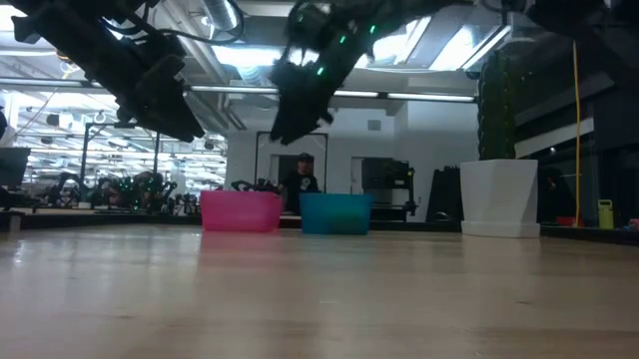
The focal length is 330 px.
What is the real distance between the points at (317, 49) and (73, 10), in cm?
33.4
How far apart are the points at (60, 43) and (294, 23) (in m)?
0.320
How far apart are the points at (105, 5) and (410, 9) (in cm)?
40.4
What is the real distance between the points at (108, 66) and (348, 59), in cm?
32.7
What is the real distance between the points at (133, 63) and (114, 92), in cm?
4.3
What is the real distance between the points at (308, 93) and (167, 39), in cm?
19.6
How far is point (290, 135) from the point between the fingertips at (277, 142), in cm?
3.1
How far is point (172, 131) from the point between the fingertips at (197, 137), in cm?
3.7
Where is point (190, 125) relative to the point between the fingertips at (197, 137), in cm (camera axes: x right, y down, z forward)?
0.4, -1.1, -3.6
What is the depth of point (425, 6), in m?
0.493
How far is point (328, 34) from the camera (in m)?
0.536
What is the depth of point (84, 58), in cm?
37.4
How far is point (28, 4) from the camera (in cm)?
36.9
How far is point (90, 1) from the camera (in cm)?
36.6
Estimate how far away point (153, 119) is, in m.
0.458
